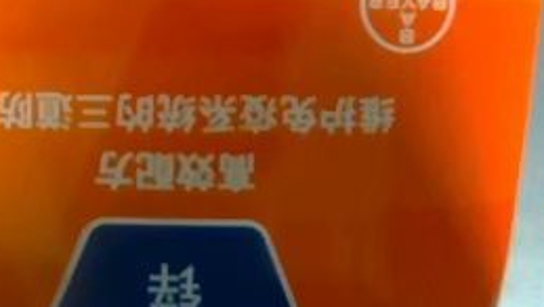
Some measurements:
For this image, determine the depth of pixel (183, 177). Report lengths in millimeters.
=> 62 millimeters
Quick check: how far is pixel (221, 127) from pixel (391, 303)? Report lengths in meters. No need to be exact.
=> 0.02 meters
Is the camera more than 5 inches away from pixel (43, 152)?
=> no
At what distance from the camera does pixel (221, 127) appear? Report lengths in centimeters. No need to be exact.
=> 6 centimeters
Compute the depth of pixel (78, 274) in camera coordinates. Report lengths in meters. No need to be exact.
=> 0.06 meters
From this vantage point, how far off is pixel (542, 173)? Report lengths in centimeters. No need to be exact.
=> 20 centimeters
